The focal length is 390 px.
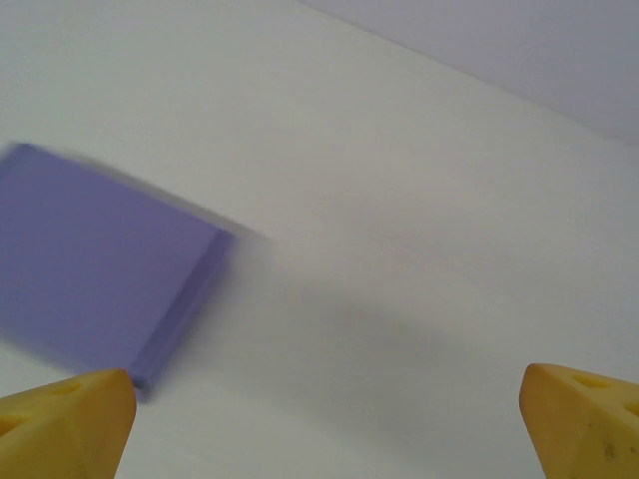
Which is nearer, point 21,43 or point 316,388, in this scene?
point 316,388

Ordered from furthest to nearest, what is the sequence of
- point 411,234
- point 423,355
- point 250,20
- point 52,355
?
point 250,20 > point 411,234 > point 423,355 > point 52,355

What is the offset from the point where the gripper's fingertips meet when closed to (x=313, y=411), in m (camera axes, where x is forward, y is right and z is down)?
(0.148, -0.006, 0.072)

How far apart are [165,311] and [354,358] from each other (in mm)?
129

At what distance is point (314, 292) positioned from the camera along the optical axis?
0.282m

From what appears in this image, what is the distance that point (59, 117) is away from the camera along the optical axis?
1.007ft

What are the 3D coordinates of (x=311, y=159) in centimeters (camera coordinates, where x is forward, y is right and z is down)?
(34.6, -1.0, -7.0)

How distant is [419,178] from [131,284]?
25.9 centimetres

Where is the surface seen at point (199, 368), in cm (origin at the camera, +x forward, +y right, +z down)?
(23.9, -7.5, 8.0)

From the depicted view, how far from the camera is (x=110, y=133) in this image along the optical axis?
12.23 inches

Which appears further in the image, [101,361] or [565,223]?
[565,223]

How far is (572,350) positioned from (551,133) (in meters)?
0.267

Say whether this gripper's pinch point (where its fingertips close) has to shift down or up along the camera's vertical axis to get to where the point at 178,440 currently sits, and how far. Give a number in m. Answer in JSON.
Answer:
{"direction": "down", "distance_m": 0.078}

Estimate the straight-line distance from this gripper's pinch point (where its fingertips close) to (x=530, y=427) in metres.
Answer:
0.049

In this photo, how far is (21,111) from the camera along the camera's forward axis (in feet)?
0.991

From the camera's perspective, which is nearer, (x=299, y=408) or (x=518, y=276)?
(x=299, y=408)

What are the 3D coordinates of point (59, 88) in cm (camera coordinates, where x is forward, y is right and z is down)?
(32.2, -21.9, -12.5)

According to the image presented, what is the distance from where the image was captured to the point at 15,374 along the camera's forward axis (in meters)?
0.215

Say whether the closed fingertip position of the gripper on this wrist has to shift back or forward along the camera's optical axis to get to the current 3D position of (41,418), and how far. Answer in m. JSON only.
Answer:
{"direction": "back", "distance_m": 0.024}

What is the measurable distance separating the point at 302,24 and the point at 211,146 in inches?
8.58

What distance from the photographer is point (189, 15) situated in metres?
0.408

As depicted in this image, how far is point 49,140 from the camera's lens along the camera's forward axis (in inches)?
11.59

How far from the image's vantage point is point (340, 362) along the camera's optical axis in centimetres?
26.1

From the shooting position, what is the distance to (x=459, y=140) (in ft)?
1.335

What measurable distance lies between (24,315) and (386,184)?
28.3 cm

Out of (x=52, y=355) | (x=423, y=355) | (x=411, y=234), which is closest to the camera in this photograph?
(x=52, y=355)

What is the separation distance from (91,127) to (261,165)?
0.138m
